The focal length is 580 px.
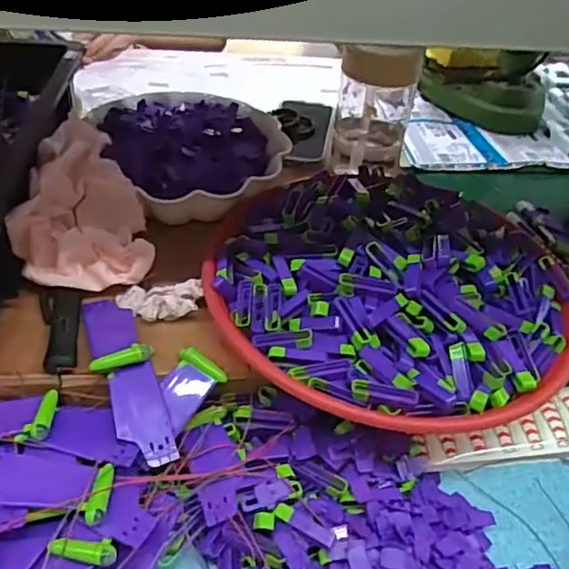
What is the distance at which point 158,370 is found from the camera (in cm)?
44.6

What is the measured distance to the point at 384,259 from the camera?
484mm

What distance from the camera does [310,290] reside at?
47.7 centimetres

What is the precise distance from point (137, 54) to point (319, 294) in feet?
2.604

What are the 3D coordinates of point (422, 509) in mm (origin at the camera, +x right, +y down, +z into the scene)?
(101, 165, 426)

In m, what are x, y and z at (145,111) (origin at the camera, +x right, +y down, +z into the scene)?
(-0.154, -0.193, 0.648)

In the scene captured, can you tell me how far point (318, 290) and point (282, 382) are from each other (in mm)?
97

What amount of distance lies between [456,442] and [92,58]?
919mm

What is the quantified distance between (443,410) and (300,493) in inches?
4.59

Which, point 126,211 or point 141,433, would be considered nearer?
point 141,433

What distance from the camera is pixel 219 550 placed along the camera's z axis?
0.390 m

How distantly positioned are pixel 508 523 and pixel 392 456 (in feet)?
0.334

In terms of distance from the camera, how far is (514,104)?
962 millimetres

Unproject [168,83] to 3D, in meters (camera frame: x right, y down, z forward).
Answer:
(-0.199, -0.346, 1.000)

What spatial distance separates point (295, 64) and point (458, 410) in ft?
2.870

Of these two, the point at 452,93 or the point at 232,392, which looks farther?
the point at 452,93

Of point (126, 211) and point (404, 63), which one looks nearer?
point (126, 211)

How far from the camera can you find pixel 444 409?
40.6cm

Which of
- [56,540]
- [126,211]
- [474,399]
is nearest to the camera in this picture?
[56,540]

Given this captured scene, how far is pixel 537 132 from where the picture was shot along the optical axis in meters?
0.963

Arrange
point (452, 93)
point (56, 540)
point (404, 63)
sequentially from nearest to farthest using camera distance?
point (56, 540)
point (404, 63)
point (452, 93)

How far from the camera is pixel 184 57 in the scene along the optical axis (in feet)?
3.509

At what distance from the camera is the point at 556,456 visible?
478mm
